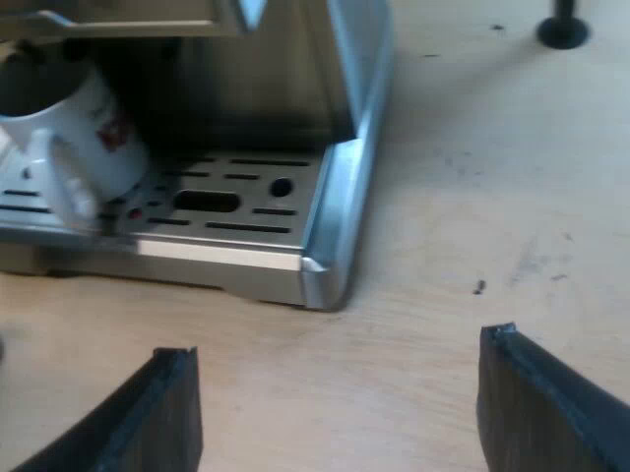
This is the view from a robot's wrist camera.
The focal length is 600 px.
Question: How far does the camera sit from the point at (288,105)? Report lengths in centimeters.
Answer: It's about 46.1 cm away.

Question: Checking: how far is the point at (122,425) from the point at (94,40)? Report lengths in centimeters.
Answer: Approximately 41.4 cm.

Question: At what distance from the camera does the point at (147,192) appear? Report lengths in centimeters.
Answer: Around 47.4 cm.

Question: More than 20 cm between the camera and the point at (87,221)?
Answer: yes

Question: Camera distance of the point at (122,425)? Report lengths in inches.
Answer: About 3.4 in.

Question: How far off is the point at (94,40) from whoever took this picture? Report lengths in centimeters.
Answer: It's about 43.7 cm away.

